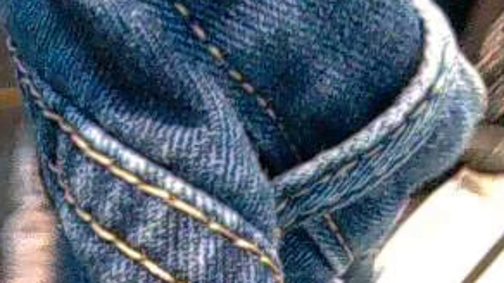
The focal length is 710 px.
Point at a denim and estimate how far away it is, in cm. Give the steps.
Pixel: (244, 95)
Edges: (50, 196), (469, 67)
Span in the image = √((469 − 50)² + (196 − 67)²) = 438 px
Real span ≈ 5.6 cm
Depth = focal length × real span / span in the image = 710 × 5.6 / 438 = 9.1 cm
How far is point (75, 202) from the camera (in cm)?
8.1
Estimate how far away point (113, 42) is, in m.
0.078
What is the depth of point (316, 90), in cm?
8.5
